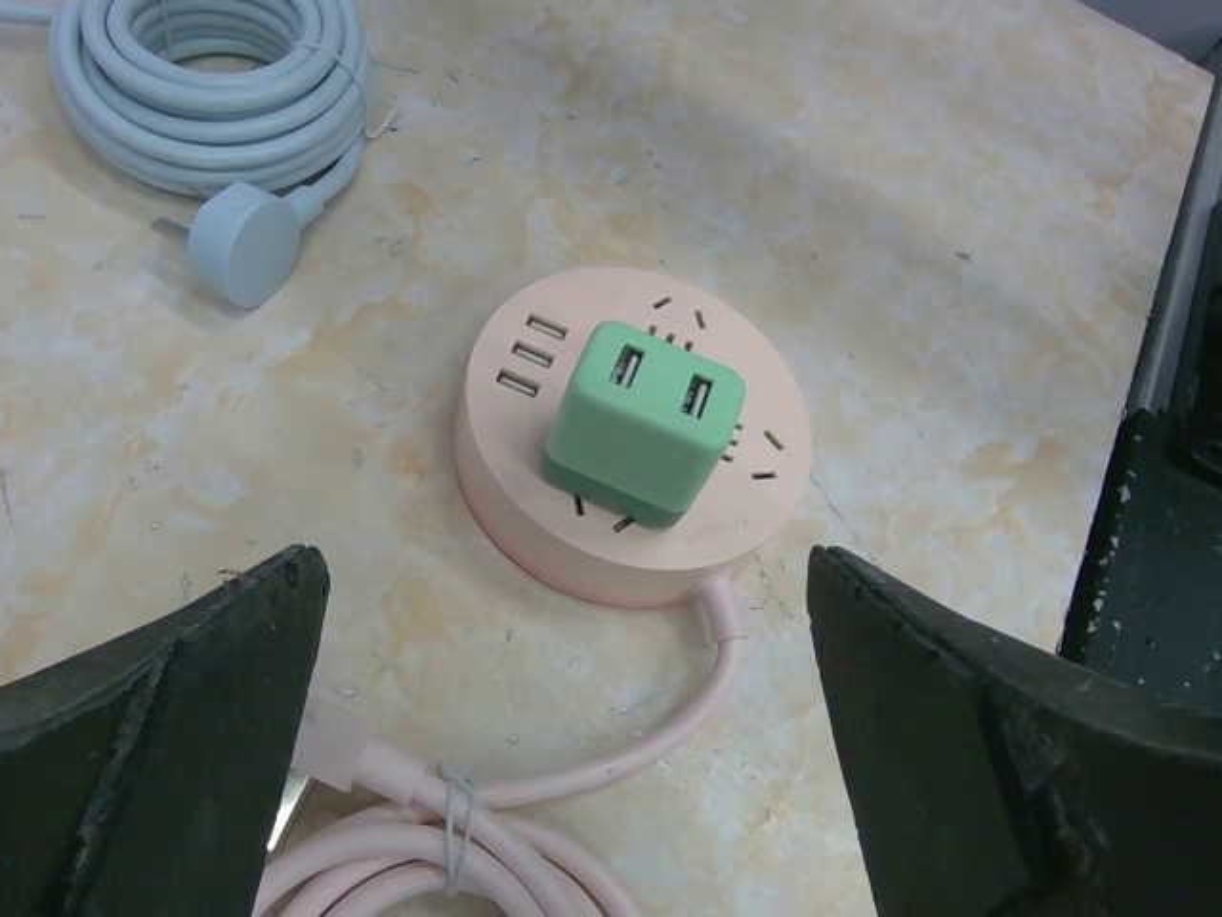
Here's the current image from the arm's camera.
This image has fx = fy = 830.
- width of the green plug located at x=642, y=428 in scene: 3.9 centimeters
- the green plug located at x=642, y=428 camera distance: 19.3 centimeters
